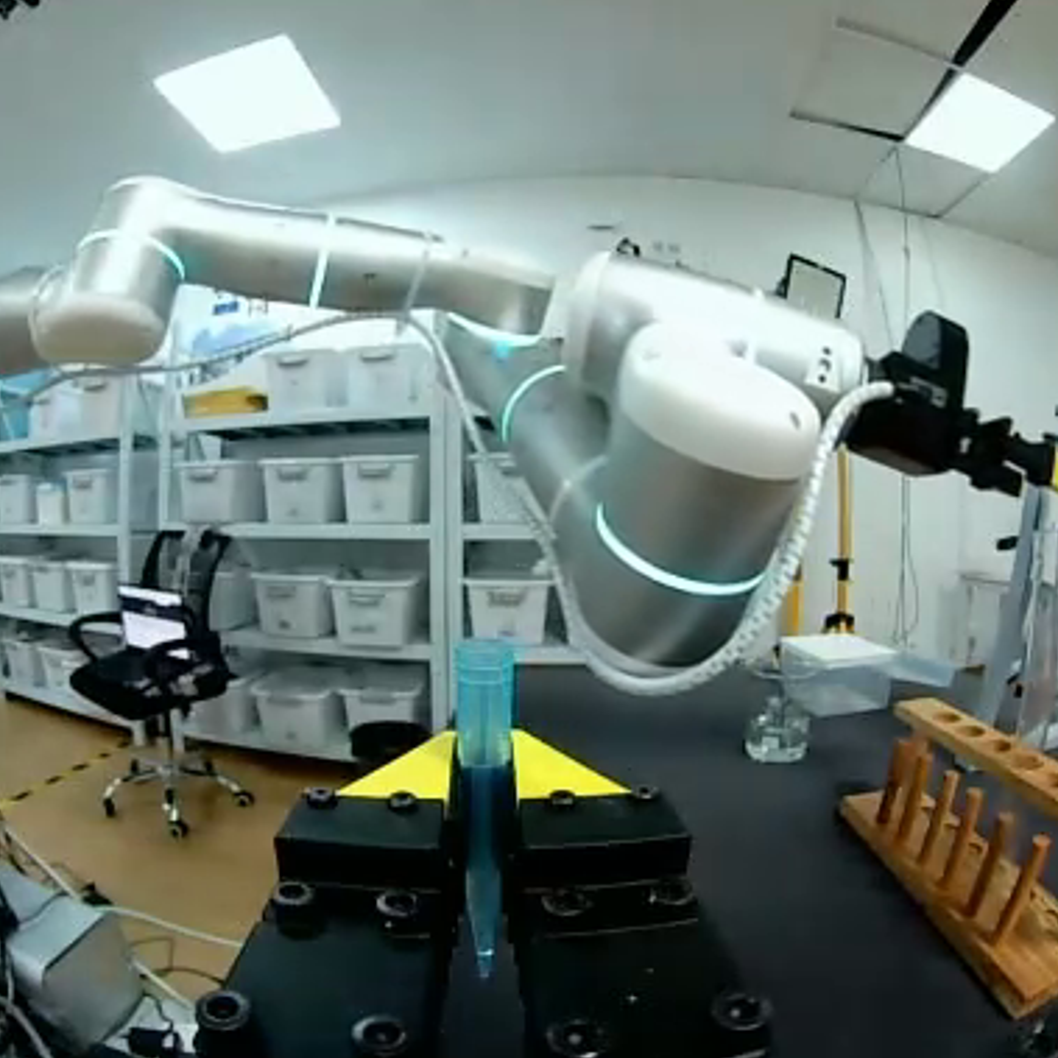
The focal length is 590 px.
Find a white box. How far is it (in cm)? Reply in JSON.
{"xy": [383, 484], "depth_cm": 202.3}
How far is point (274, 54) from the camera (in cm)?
149.8
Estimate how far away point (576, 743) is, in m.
0.533
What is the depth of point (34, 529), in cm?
225.2
